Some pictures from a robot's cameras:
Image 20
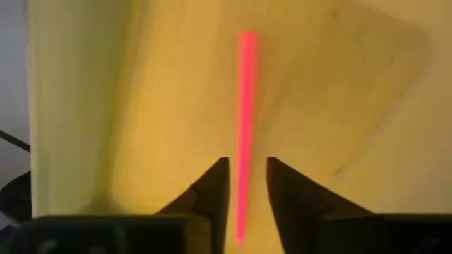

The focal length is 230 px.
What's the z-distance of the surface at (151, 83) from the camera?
17.0 centimeters
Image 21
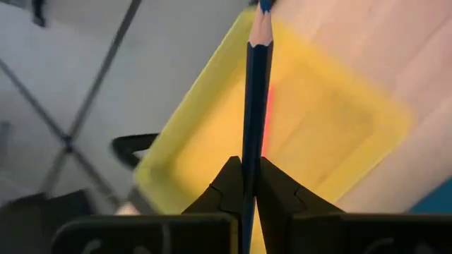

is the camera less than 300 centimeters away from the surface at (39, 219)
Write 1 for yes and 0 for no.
1
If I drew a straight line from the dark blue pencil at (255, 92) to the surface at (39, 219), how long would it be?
172.1 centimeters
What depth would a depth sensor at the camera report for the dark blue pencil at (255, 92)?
7.6 centimeters
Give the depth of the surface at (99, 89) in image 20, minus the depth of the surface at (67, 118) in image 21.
-156.8 centimeters
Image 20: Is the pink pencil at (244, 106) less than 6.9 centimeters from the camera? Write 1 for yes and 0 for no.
0
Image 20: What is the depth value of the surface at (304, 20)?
12.8 centimeters
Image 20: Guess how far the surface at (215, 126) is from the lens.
16.9 centimeters
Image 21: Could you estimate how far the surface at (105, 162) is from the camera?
159.5 centimeters
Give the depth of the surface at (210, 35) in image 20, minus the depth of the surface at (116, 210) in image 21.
-143.6 centimeters
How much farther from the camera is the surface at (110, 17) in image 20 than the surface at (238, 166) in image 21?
5.7 centimeters
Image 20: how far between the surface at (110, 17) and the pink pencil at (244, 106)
10.7 centimeters
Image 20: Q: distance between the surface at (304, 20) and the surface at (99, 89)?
14.9 centimeters
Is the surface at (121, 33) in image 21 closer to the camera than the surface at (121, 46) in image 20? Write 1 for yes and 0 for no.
0
